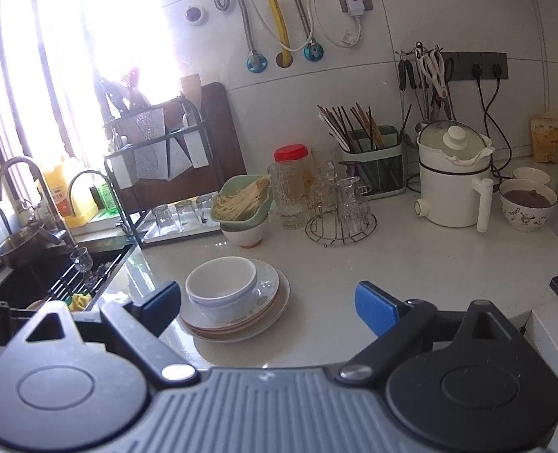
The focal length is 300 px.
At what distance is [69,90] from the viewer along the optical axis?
836 millimetres

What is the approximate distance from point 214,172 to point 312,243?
29.1 centimetres

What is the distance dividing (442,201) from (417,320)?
0.595 metres

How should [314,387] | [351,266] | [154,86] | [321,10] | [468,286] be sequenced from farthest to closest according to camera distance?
1. [154,86]
2. [321,10]
3. [351,266]
4. [468,286]
5. [314,387]

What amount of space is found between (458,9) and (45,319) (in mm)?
1043

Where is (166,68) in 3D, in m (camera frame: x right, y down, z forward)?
(-0.322, -0.451, 0.740)

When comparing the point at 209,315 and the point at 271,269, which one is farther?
the point at 271,269

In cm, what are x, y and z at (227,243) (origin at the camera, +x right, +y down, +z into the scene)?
(-12.8, 4.2, 75.0)

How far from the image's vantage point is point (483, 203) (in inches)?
19.53

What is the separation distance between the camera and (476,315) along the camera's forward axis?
7.3 centimetres

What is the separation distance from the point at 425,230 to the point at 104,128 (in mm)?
842

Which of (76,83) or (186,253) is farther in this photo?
(76,83)

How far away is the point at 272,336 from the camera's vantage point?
18.19 inches

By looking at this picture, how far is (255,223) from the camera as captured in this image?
65.3 centimetres

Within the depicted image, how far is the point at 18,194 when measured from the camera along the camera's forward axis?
106.2 cm

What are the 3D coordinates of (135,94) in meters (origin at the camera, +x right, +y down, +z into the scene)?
(-0.343, -0.314, 0.617)

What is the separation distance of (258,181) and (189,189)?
0.889ft

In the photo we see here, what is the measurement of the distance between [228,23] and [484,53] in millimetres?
769

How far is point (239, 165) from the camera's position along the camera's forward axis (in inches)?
31.60

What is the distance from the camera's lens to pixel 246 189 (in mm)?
651

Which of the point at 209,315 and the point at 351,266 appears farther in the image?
the point at 351,266

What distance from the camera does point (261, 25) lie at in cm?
67.1

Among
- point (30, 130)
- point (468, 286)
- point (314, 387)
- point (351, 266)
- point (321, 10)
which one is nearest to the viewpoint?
point (314, 387)
